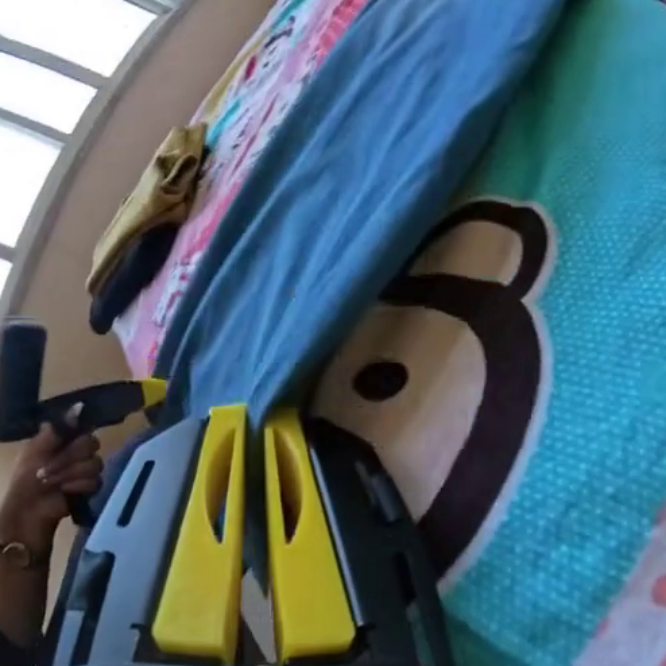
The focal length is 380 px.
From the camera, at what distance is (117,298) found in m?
0.59

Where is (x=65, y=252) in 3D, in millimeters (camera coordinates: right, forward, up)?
(-1051, 1285, 383)

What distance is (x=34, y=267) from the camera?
1.23m

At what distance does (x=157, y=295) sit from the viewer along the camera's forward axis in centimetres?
48.5

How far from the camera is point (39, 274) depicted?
1.25m

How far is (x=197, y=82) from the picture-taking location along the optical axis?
138.5 cm

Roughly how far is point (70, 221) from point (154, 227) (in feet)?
3.50

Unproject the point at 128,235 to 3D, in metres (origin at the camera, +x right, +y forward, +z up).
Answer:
(-0.323, 0.560, 0.175)

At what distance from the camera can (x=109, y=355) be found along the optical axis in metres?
1.45

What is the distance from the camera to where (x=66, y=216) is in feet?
4.14

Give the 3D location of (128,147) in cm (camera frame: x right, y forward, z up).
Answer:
(-77.1, 132.4, 79.7)

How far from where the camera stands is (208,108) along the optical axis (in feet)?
2.87

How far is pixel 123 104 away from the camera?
1.28 metres
